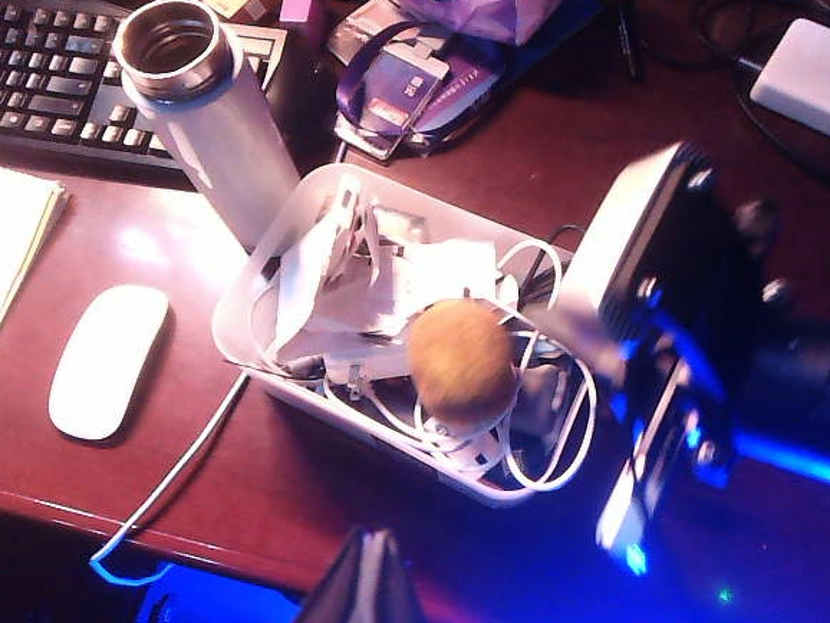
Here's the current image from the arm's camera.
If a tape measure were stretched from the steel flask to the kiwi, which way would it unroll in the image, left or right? right
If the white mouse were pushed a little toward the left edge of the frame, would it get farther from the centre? yes
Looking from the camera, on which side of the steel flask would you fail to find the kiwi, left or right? left
